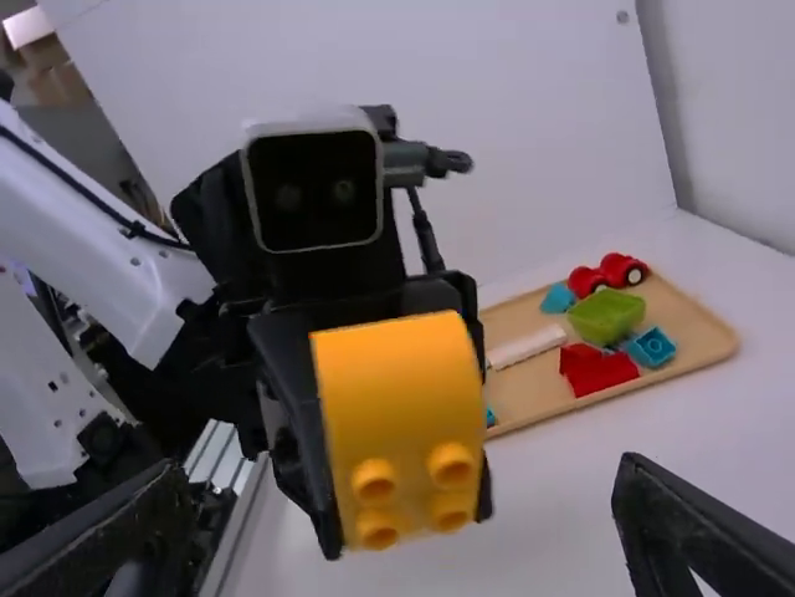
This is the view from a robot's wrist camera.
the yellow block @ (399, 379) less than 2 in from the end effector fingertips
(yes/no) yes
